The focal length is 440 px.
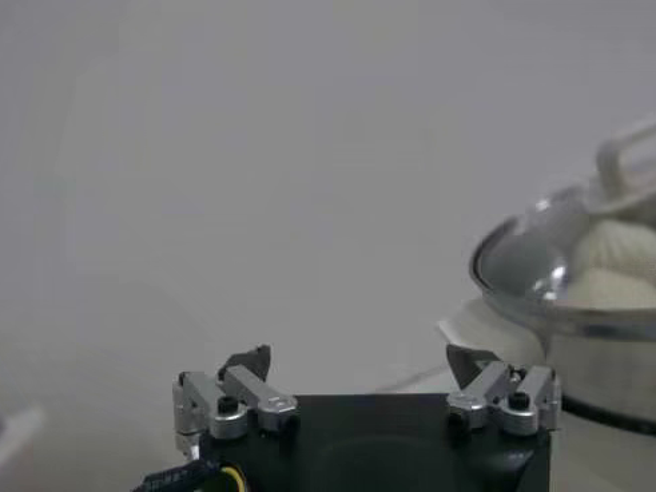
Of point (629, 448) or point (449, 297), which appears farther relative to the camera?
point (449, 297)

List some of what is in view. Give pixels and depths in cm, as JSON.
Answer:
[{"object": "cover", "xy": [532, 233], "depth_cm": 40.8}, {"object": "steamer", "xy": [653, 354], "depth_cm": 20.5}, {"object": "baozi", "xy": [623, 246], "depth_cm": 35.2}]

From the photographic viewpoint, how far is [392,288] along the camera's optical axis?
618 mm

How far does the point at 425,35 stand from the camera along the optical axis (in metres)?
0.558

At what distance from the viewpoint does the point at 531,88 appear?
57.9 centimetres

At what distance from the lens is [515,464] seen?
133 mm

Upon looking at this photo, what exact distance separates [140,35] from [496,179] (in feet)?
1.629

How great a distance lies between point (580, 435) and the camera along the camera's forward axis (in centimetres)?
26.1

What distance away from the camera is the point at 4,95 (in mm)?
556

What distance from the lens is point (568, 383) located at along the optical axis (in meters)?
0.254

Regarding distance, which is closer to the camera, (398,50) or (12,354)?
(398,50)

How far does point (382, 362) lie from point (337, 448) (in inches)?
19.91

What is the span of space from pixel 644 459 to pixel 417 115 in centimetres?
45.3

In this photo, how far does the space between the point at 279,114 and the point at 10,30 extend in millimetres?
342

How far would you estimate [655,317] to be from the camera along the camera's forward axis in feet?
0.649

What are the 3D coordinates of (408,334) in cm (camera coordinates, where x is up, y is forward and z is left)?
(-12.8, 62.9, -11.6)

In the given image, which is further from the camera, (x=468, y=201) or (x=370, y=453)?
(x=468, y=201)

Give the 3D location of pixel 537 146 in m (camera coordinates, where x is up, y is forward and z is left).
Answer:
(0.136, 0.594, -0.288)
